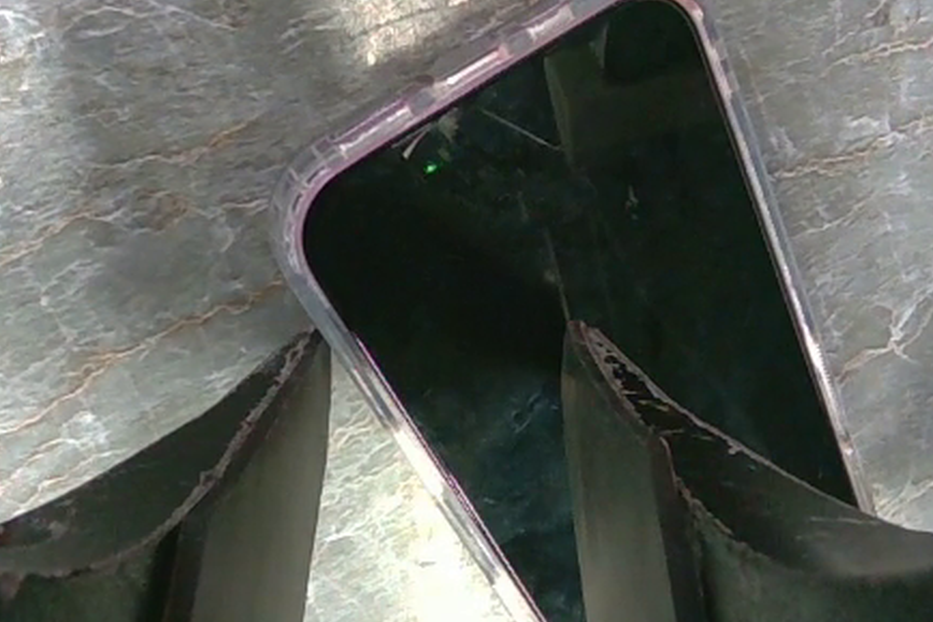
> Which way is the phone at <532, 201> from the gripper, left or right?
right
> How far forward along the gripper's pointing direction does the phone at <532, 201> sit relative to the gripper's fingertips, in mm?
about 14 millimetres
